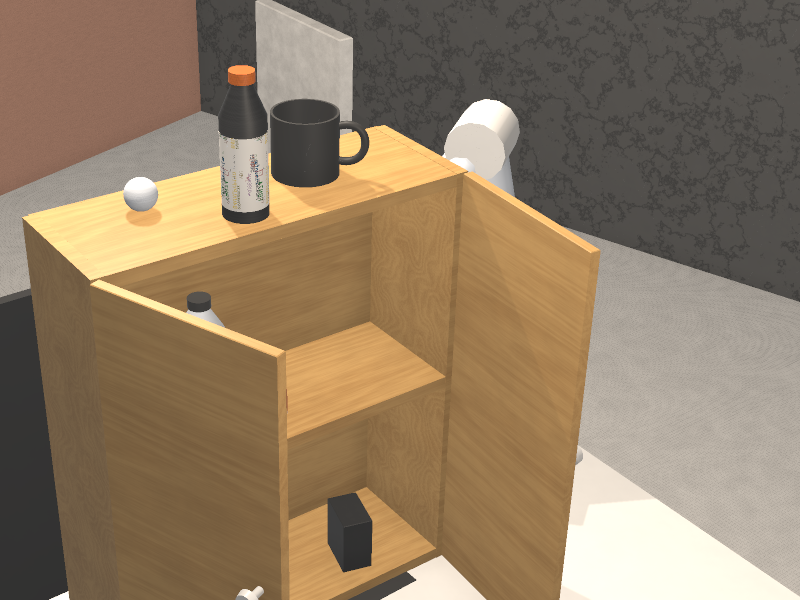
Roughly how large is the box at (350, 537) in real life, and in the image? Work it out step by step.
Real size ≈ 10.9 cm
Opposite edges: (350, 493), (350, 570)
Apparent size = 570 − 493 = 77 px
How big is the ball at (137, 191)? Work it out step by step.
Real size ≈ 3.8 cm
Opposite edges: (128, 182), (152, 206)
Apparent size = √((152 − 128)² + (206 − 182)²) = 34 px
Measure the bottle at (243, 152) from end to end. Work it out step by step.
Real size ≈ 18.1 cm
Opposite edges: (241, 65), (245, 223)
Apparent size = √((245 − 241)² + (223 − 65)²) = 158 px
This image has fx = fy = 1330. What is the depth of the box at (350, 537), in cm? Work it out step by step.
Depth = focal length × real size / apparent size = 1330 × 10.9 / 77 = 188.3 cm
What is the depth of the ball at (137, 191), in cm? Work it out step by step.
Depth = focal length × real size / apparent size = 1330 × 3.8 / 34 = 148.6 cm
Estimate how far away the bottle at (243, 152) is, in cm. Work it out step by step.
Depth = focal length × real size / apparent size = 1330 × 18.1 / 158 = 152.4 cm
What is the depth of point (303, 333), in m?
1.863
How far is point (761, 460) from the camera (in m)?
3.618
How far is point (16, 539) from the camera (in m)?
2.251
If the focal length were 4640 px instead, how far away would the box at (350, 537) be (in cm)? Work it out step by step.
Depth = focal length × real size / apparent size = 4640 × 10.9 / 77 = 656.8 cm
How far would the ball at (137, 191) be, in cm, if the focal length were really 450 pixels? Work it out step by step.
Depth = focal length × real size / apparent size = 450 × 3.8 / 34 = 50.3 cm
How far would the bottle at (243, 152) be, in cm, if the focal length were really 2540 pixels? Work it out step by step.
Depth = focal length × real size / apparent size = 2540 × 18.1 / 158 = 291.0 cm
